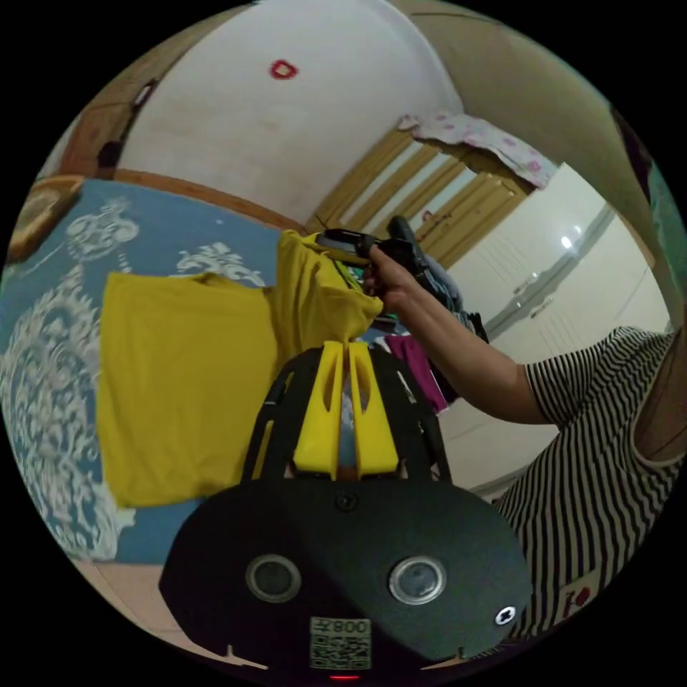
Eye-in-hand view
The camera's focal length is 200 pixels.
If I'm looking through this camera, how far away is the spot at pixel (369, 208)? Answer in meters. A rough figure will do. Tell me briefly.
Approximately 2.7 metres.
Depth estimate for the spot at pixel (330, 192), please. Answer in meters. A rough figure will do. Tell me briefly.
About 3.0 metres from the camera.
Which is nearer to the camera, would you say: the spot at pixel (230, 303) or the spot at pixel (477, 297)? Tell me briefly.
The spot at pixel (230, 303) is nearer the lens.
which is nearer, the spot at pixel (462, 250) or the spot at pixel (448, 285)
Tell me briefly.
The spot at pixel (448, 285) sits closer.
